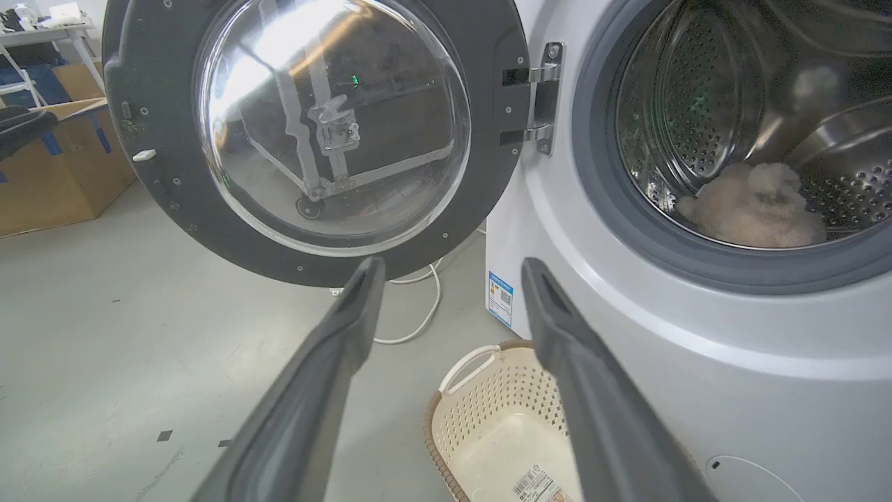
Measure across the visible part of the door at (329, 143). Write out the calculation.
Physical size ≈ 45.1 cm
Endpoints: (122, 143), (520, 143)
Size in the image = 520 - 122 = 398 px
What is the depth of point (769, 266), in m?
0.326
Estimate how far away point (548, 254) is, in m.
0.534
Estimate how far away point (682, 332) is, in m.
0.410
